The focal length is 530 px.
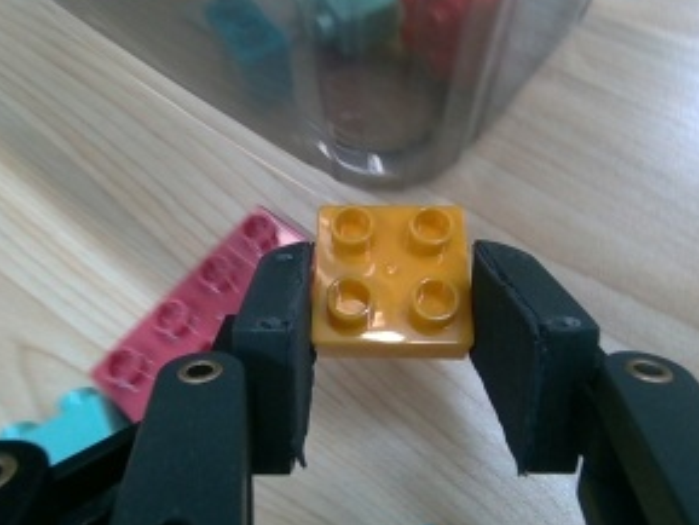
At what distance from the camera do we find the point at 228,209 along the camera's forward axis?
0.16 meters

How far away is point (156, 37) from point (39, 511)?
0.18m

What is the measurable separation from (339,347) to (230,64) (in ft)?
0.42

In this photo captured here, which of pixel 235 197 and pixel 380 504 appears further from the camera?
pixel 235 197

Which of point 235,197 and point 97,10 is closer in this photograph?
point 235,197

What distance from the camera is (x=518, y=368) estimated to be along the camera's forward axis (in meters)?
0.08

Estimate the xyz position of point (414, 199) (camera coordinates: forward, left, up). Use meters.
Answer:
(0.159, -0.020, 0.019)

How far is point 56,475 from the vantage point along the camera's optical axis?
0.06 metres

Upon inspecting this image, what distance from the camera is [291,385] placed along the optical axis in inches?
2.92

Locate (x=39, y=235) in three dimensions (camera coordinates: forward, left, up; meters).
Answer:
(0.163, 0.096, 0.008)

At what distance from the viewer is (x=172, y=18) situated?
0.648ft

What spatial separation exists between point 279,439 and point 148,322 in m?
0.07

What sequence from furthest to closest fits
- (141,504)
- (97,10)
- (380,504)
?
1. (97,10)
2. (380,504)
3. (141,504)

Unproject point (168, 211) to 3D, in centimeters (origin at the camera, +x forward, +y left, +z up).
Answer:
(16.3, 5.6, 1.6)

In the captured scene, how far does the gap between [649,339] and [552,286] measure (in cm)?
7.3

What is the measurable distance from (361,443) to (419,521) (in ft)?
0.07

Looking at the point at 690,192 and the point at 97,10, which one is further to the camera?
the point at 97,10

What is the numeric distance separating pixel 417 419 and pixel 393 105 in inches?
3.93

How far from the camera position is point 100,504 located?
0.201ft

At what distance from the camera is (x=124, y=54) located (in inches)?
7.69

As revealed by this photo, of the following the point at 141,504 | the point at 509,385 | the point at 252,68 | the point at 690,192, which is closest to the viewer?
the point at 141,504

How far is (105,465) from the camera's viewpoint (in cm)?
6.4

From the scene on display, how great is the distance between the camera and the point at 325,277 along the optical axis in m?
0.10
